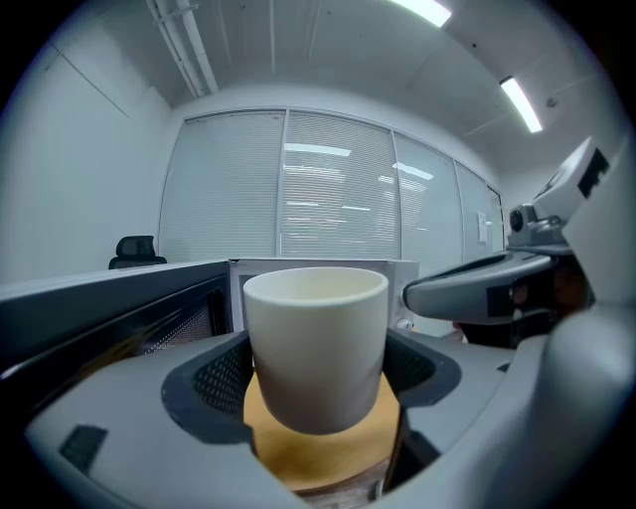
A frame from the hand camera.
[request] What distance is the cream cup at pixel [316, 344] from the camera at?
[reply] 6.3 centimetres
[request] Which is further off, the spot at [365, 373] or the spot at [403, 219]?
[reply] the spot at [403, 219]
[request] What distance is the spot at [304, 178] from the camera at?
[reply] 116.1 centimetres
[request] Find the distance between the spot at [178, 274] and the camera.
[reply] 10.9 centimetres
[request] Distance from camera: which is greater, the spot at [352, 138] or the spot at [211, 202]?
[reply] the spot at [352, 138]
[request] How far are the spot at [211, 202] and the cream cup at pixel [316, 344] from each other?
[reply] 139.9 centimetres
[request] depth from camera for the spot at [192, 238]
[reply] 102.2 centimetres
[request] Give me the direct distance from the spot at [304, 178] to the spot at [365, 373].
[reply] 130.7 centimetres
